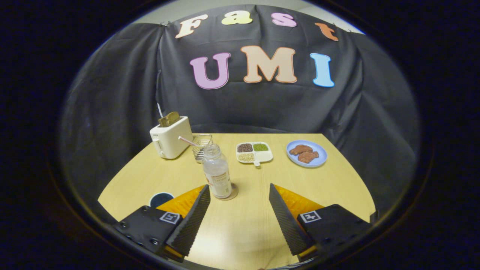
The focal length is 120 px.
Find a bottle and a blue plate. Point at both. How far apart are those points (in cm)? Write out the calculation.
Bottle: at (217, 172), depth ≈ 26.3 cm
Blue plate: at (315, 162), depth ≈ 44.8 cm
Offset across the image ≈ 36.2 cm
Depth offset = 44.8 - 26.3 = 18.5 cm
Distance = √(offset across the image² + depth offset²) = √(36.2² + 18.5²) = 40.7 cm
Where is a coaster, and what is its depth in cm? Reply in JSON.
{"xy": [234, 194], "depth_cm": 34.9}
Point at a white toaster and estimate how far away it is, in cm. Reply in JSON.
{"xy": [171, 141], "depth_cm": 49.2}
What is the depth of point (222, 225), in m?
0.25
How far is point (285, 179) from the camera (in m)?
0.40
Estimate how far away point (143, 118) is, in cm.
81.3
